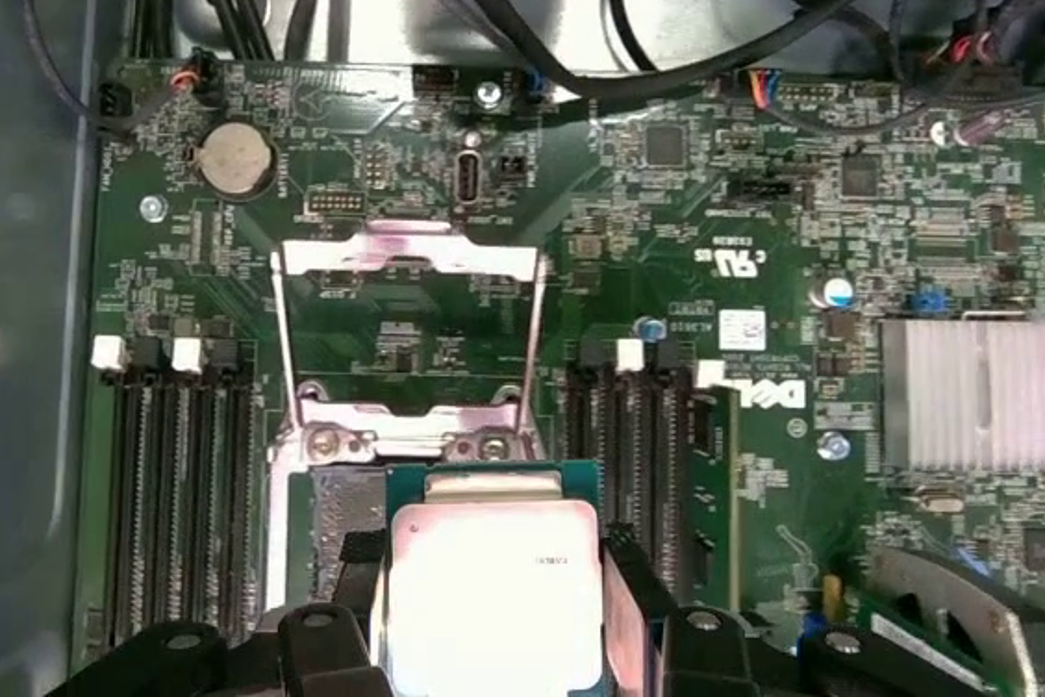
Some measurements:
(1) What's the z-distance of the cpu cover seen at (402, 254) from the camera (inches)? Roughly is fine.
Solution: About 8 in.
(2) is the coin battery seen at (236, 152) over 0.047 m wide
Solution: No.
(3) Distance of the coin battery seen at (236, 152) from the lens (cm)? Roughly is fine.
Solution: About 20 cm.
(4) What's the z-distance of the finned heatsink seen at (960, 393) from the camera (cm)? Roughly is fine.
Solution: About 20 cm.
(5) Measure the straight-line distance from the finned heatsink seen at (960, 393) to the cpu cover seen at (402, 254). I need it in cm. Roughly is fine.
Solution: About 16 cm.
